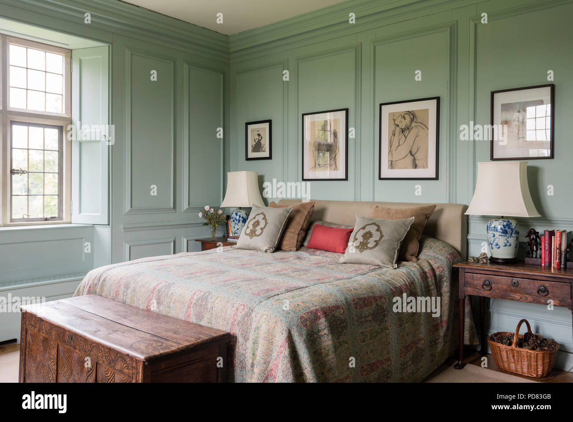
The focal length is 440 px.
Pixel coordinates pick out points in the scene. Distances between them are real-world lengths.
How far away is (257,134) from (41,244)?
95.0 inches

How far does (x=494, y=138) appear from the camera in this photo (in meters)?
3.39

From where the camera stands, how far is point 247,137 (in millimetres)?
5082

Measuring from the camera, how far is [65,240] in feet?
13.6

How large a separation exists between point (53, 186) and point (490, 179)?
3884 millimetres

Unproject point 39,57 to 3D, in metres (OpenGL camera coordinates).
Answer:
(-2.34, 1.45, -4.20)

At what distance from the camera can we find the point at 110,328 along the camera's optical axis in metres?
2.10

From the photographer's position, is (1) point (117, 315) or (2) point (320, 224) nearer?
(1) point (117, 315)

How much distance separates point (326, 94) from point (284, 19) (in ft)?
2.98

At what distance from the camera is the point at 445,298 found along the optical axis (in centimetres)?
304

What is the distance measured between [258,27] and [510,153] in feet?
9.50

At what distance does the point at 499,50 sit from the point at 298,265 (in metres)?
2.23

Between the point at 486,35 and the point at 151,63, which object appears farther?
the point at 151,63

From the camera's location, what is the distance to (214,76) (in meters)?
5.09

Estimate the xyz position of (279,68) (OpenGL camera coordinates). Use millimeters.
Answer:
(-78, 1541, -4793)

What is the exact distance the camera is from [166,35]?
4559mm

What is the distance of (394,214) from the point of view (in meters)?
3.36

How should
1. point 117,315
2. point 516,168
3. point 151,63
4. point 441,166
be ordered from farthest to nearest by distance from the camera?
point 151,63
point 441,166
point 516,168
point 117,315

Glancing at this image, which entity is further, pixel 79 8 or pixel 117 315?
pixel 79 8

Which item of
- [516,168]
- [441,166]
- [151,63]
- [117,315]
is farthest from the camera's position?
[151,63]

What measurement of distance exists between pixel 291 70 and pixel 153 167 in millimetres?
1762

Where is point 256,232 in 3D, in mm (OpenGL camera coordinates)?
(-247, -176, -3693)

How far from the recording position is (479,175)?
10.2 ft
